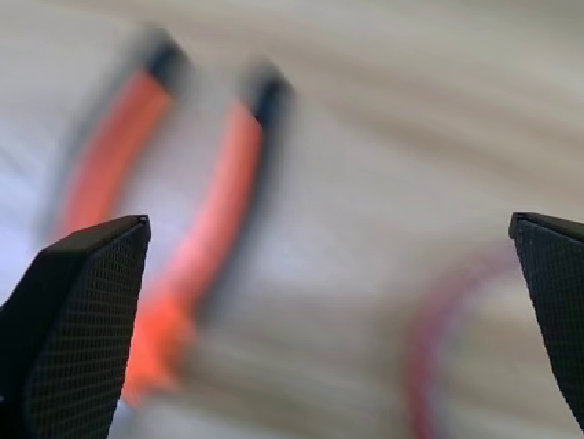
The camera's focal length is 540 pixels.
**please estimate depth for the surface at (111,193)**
roughly 17.1 centimetres

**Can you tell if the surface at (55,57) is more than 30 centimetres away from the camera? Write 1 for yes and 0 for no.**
0

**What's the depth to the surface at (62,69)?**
roughly 18.0 centimetres

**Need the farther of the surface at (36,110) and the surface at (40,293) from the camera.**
the surface at (36,110)

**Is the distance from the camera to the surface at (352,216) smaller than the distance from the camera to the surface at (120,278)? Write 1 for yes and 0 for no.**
0

